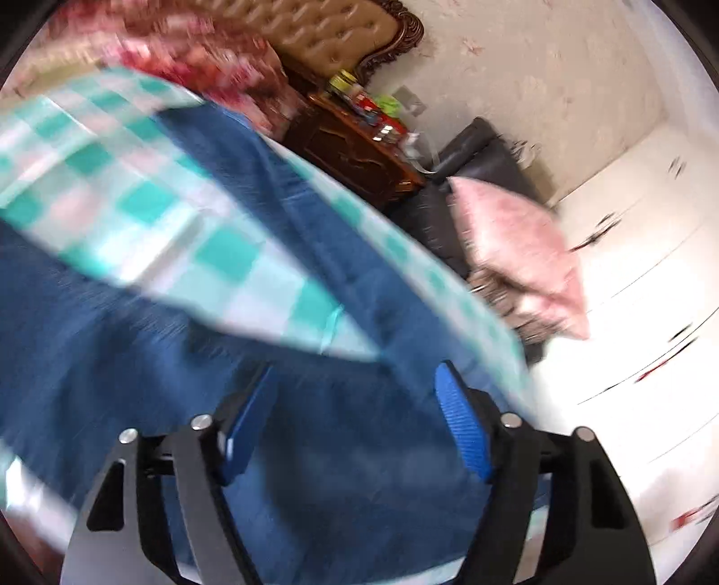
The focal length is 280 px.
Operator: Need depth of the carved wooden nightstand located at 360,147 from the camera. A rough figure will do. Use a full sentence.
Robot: The camera's distance to the carved wooden nightstand located at 360,147 comes out to 0.96 m.
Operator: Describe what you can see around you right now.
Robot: My two gripper fingers with blue pads are open above a dark blue garment spread on a teal-and-white checked cloth. Beyond it are a tufted headboard, a wooden nightstand with small items on it, and a dark seat holding pink cushions or fabric. The view is tilted and somewhat blurry.
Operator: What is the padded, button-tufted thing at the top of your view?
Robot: It is a tan headboard with a carved dark wooden frame.
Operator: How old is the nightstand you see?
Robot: Can't tell from a photo.
